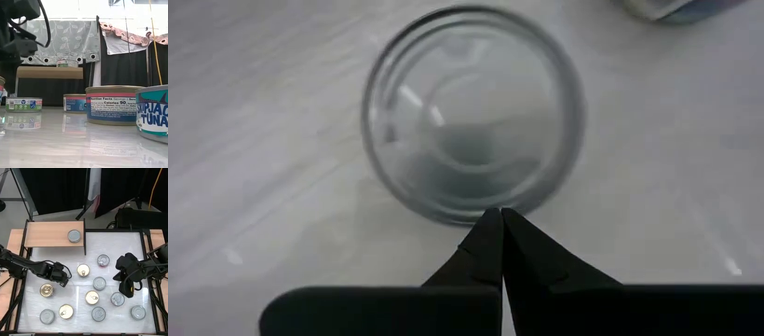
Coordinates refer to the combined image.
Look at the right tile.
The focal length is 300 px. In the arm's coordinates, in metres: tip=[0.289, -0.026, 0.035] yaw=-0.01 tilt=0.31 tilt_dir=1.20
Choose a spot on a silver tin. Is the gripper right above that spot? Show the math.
Silver tin: at (474, 111)
Going straight down, the gripper lands at: (479, 205)
Gap right in the picture ≈ -0.002 m
Gap up in the picture ≈ 0.046 m
Picture right, in the arm's axes = (cos(yaw), sin(yaw)) = (cos(-0.01), sin(-0.01)) = (1.000, -0.010)
Picture up, in the arm's axes = (-sin(yaw), cos(yaw)) = (0.010, 1.000)
Move = gap right · picture right + gap up · picture up = -0.002 · (1.000, -0.010) + 0.046 · (0.010, 1.000) = (-0.002, 0.046) m
Goal = tip + move = (0.289, -0.026) + (-0.002, 0.046) = (0.287, 0.020) m
Length of the move = √((-0.002)² + 0.046²) = 0.046 m
Lined up (within 0.02 m)? 0.046 ≥ 0.02, so no
